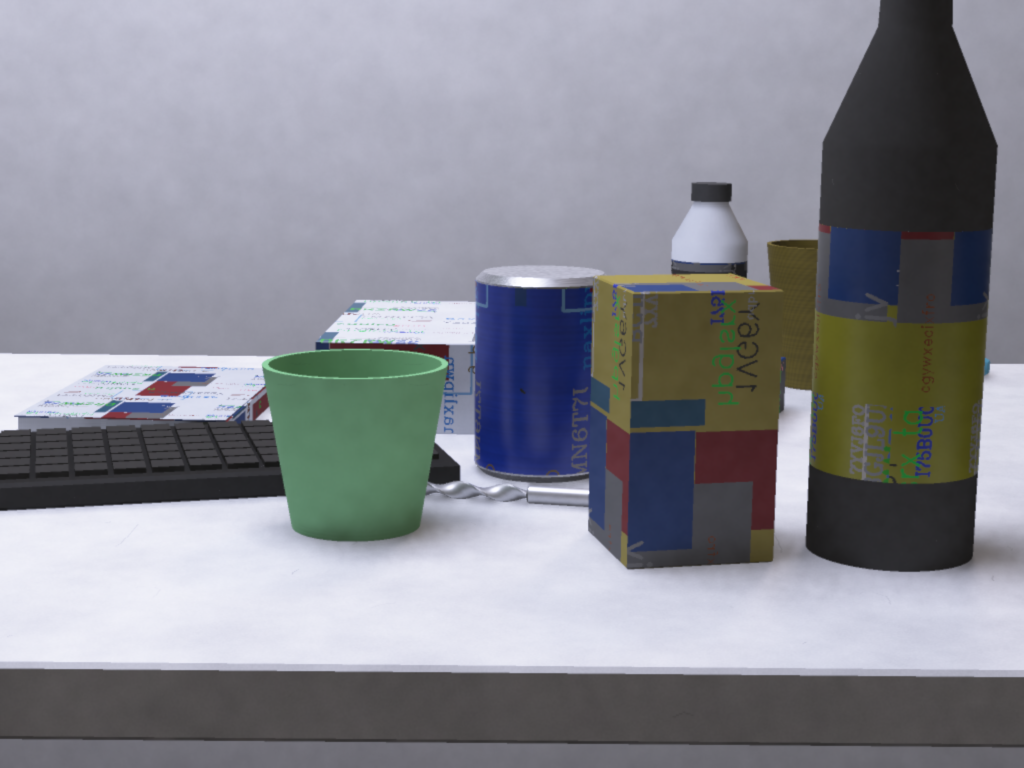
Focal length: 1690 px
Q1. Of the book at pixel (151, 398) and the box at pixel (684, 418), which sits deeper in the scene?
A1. The book

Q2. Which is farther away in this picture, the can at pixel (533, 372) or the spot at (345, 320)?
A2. The spot at (345, 320)

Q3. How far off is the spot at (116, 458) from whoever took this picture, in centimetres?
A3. 87.8 centimeters

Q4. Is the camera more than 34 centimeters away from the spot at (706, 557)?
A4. Yes

